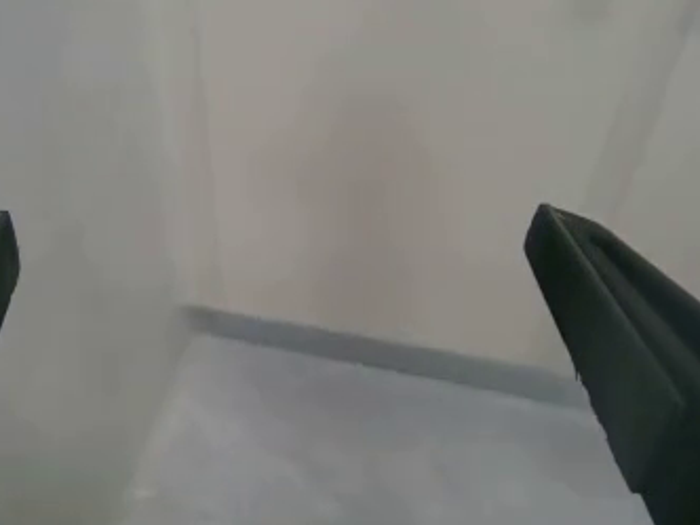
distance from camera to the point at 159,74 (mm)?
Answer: 563mm
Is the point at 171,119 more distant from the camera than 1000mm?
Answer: no
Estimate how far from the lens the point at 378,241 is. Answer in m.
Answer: 0.714m
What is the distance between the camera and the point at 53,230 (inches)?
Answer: 18.4in
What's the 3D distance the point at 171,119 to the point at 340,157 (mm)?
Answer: 162mm
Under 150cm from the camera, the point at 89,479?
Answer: yes
